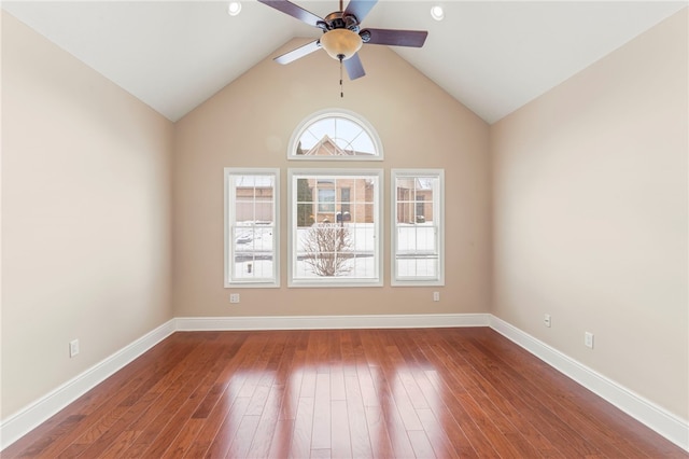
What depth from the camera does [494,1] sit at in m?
3.01

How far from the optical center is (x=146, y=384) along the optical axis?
9.78ft

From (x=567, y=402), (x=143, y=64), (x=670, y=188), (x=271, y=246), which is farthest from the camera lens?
(x=271, y=246)

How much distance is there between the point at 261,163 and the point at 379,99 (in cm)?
182

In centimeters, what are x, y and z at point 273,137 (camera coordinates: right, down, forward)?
(-94, -122, 451)

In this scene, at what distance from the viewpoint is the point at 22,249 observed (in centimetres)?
226

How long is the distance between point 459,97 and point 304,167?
2.29 m

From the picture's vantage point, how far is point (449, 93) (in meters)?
4.61

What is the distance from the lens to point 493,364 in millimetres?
3367

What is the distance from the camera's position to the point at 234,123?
14.7 ft

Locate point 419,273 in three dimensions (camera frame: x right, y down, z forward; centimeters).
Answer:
(104, 61, 471)

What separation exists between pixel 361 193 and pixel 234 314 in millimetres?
2354

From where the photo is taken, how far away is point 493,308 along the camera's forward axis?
4613 millimetres

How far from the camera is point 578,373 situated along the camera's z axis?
301 centimetres

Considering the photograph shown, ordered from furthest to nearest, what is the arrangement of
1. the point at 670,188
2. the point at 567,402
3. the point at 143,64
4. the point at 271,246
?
the point at 271,246
the point at 143,64
the point at 567,402
the point at 670,188

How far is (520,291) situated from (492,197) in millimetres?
1330

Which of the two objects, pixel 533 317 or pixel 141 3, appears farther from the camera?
pixel 533 317

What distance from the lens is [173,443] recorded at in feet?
7.07

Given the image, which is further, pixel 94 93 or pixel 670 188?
pixel 94 93

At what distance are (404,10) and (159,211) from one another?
365cm

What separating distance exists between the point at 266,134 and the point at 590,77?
353 cm

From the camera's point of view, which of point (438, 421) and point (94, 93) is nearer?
point (438, 421)

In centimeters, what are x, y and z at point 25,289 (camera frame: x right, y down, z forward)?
(-216, 40, 229)
